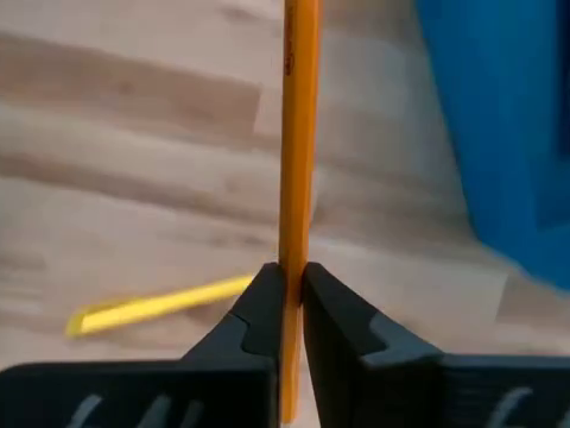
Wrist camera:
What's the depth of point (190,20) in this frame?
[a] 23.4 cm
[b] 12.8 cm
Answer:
[a] 23.4 cm
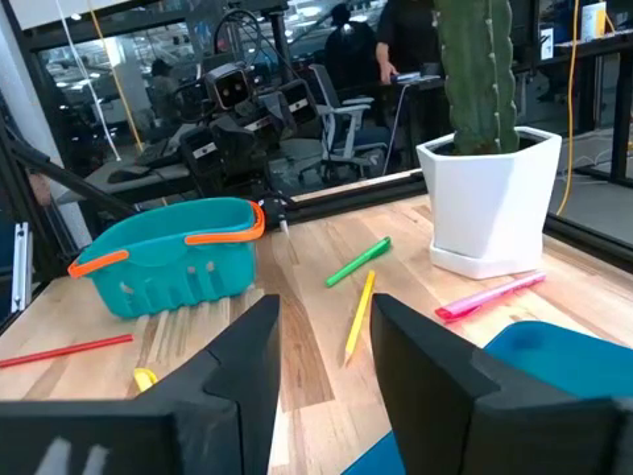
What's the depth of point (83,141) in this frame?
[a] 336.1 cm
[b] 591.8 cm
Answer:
[a] 336.1 cm
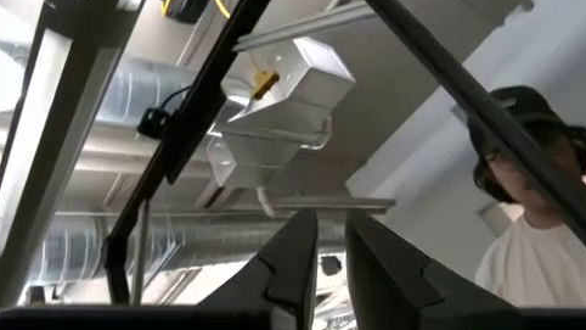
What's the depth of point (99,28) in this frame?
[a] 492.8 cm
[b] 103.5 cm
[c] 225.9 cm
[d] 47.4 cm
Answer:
[b] 103.5 cm
